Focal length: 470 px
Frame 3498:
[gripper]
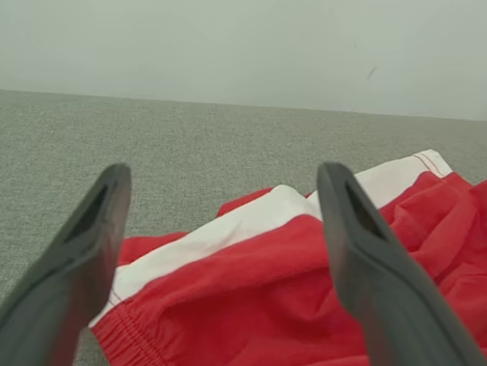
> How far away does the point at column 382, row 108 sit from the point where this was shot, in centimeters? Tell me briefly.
About 63.2 centimeters.
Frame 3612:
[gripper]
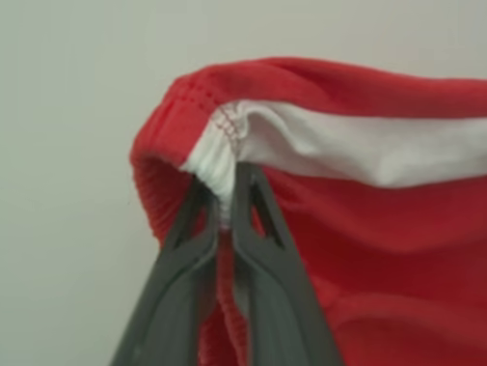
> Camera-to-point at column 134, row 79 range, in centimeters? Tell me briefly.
Its depth is about 25.5 centimeters.
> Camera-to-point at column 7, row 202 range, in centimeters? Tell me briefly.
About 24.8 centimeters from the camera.
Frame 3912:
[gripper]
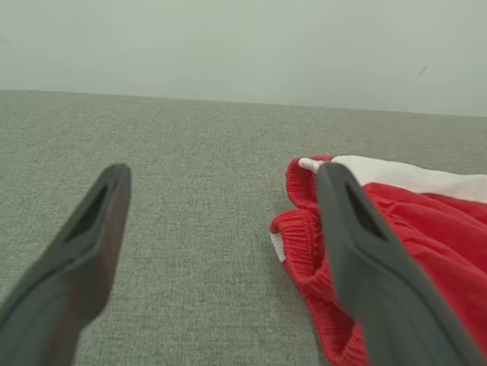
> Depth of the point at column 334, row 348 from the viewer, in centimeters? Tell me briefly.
The point at column 334, row 348 sits about 20.0 centimeters away.
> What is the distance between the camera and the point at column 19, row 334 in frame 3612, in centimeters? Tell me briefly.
I'd say 26.9 centimeters.
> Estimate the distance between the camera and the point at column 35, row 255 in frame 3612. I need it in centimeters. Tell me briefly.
Estimated at 26.1 centimeters.
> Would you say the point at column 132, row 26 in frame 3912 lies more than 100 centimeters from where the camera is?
No
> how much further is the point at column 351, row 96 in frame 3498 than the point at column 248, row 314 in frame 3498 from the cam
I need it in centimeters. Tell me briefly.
About 42.1 centimeters.
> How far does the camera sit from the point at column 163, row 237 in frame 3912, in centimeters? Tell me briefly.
Looks like 25.5 centimeters.
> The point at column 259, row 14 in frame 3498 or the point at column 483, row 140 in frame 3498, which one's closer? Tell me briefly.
The point at column 483, row 140 in frame 3498 is closer.
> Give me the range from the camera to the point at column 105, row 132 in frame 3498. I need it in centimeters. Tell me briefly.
Its depth is about 34.7 centimeters.
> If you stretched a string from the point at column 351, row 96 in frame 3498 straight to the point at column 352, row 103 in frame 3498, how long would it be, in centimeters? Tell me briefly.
Roughly 1.2 centimeters in a straight line.
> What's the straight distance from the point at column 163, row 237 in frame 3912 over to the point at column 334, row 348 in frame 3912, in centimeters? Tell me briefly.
That's roughly 10.3 centimeters.
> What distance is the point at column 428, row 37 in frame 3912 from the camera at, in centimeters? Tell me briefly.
Roughly 56.9 centimeters from the viewpoint.
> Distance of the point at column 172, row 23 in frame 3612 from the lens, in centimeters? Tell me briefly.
25.4 centimeters, roughly.
